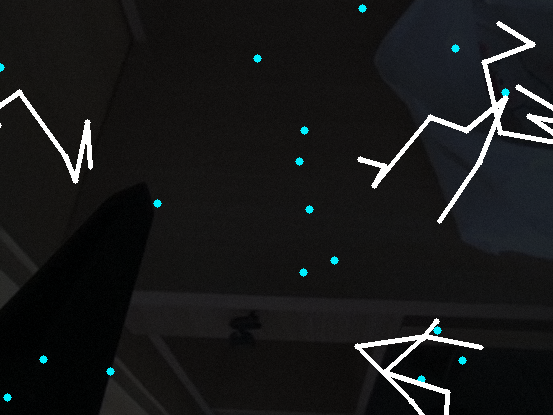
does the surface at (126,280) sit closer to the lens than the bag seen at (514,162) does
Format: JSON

{"answer": true}

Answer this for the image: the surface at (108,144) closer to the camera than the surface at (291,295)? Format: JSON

{"answer": false}

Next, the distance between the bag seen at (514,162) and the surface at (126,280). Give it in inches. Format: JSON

{"answer_in": 14.4}

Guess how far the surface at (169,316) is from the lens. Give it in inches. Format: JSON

{"answer_in": 20.6}

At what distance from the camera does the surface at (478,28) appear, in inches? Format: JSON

{"answer_in": 22.6}

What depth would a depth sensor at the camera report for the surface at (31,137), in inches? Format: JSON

{"answer_in": 16.8}

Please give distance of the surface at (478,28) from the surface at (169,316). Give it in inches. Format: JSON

{"answer_in": 17.3}

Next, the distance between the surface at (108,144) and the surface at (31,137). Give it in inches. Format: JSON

{"answer_in": 4.8}

